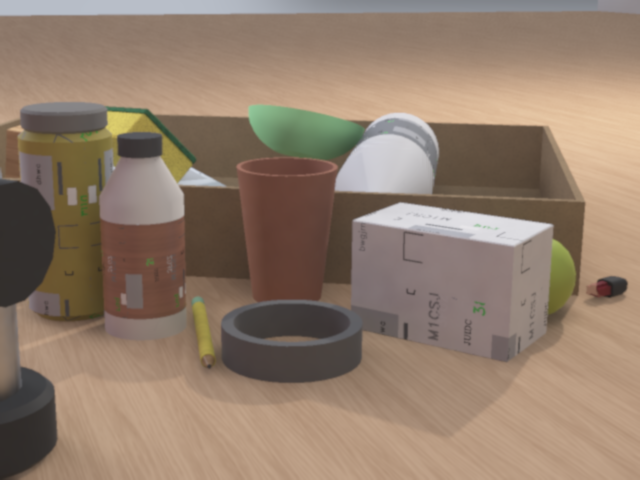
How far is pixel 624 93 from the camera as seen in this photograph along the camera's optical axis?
2.140 meters

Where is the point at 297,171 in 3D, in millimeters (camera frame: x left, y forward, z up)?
(18, 819, 53)

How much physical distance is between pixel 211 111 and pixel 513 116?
0.520 metres

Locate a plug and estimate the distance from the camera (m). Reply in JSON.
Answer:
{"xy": [608, 287], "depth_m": 0.808}

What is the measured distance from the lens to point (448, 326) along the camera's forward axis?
69.6 centimetres

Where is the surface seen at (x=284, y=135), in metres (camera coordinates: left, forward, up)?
(0.035, 1.031, 0.103)

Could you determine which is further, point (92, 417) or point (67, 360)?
point (67, 360)

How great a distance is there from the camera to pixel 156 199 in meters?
0.693

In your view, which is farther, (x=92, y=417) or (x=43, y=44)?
(x=43, y=44)

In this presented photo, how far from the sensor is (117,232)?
2.284 ft

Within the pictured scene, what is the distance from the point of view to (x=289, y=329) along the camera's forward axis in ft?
2.367

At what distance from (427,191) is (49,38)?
112.24 inches

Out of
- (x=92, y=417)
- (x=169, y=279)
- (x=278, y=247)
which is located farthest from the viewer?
(x=278, y=247)

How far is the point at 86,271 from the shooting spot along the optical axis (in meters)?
0.737

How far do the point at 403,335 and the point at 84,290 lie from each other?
0.742ft

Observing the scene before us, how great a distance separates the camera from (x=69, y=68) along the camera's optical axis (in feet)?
8.316

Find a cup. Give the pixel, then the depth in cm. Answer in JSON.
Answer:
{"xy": [287, 225], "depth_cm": 76.1}

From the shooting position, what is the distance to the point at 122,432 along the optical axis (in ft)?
1.878

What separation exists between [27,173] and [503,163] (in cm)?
62.6
